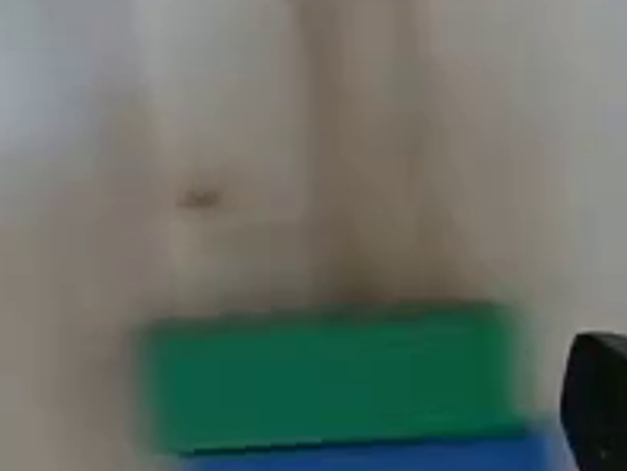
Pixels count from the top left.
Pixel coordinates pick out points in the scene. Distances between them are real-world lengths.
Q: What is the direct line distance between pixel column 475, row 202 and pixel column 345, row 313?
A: 3.4 cm
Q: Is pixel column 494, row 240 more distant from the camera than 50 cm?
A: No
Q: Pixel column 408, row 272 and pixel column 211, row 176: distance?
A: 4.4 cm
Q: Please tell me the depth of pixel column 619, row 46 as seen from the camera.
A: 21.8 cm
